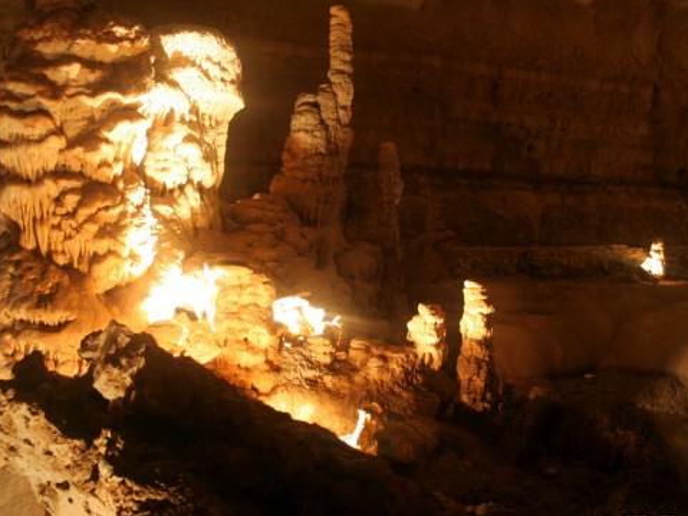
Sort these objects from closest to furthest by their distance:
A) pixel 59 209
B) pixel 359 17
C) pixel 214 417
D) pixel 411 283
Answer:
pixel 214 417, pixel 59 209, pixel 411 283, pixel 359 17

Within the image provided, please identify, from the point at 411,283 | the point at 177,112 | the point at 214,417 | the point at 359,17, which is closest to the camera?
the point at 214,417

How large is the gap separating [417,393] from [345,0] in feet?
29.1

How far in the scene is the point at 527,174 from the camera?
15711mm

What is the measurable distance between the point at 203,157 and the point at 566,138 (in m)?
9.84

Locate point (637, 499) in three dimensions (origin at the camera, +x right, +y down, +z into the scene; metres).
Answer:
(2.88, 2.37, 7.53)

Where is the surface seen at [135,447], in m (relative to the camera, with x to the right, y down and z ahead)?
(-1.19, 1.08, 4.35)

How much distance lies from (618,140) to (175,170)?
1138 cm

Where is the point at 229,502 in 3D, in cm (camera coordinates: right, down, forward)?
(-63, 134, 418)

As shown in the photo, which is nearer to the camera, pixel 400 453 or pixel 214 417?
pixel 214 417

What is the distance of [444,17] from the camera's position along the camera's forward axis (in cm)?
1515

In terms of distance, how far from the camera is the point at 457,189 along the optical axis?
48.6 ft

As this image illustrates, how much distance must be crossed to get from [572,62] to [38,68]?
1231 cm

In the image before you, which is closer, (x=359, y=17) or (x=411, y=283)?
(x=411, y=283)

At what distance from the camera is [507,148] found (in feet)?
51.3

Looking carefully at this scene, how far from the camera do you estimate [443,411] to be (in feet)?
28.7

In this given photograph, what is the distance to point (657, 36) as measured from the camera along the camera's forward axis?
16658 millimetres

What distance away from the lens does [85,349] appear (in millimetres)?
5355

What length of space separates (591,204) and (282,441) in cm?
1264

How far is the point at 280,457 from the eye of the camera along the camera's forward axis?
4.53 meters

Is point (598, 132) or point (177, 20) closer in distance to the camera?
point (177, 20)

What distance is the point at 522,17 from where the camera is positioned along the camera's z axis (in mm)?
15668

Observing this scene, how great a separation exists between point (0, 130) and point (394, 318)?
18.6ft
